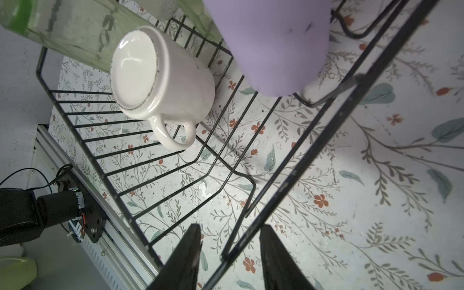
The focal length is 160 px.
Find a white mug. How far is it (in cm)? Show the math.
Location: (162, 81)
Opposite edges: (136, 119), (187, 51)
Apparent size = √((187 - 136)² + (119 - 51)²) = 85 px
Real size ≈ 8.1 cm
Depth = focal length · real size / apparent size = 160 · 8.1 / 85 = 15.2 cm
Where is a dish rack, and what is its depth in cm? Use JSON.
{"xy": [363, 81], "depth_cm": 7.0}
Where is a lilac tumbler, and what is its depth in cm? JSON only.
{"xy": [274, 33], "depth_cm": 8.9}
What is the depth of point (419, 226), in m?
0.147
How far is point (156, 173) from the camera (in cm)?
28.7
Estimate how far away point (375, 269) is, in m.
0.160
